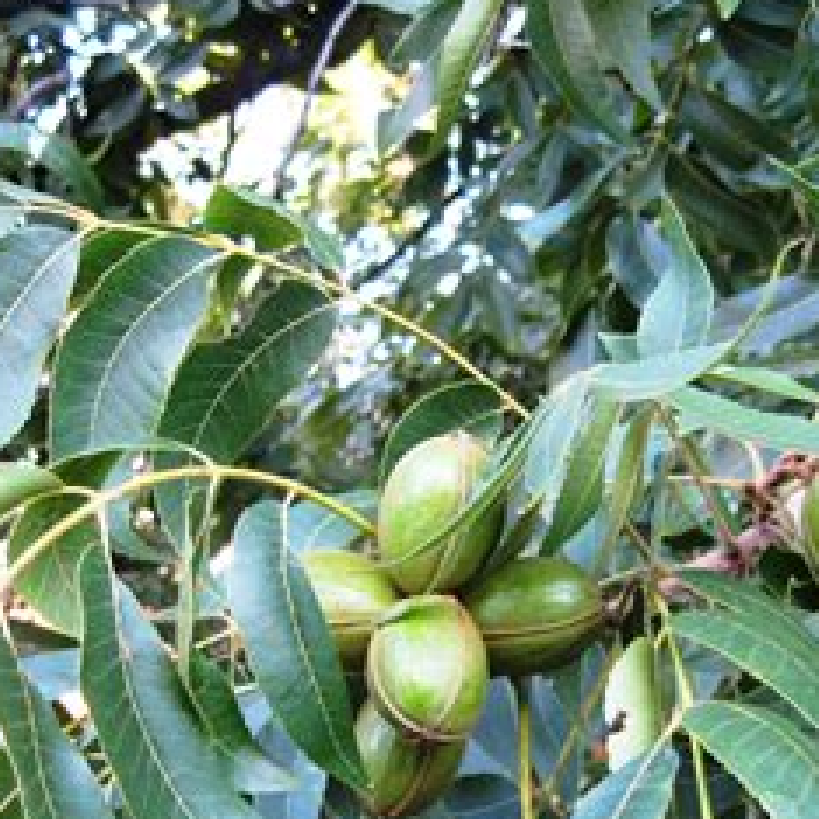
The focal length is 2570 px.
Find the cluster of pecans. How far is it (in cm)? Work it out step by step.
Location: (442, 617)
Opposite edges: (404, 813), (474, 439)
Size in pixels = √((474 − 404)² + (813 − 439)²) = 380 px
True size ≈ 10.0 cm
Depth = focal length × true size ÷ size in pixels = 2570 × 10.0 ÷ 380 = 67.6 cm
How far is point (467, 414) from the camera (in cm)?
73.7
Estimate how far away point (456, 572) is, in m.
0.67
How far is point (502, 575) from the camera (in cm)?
68.0
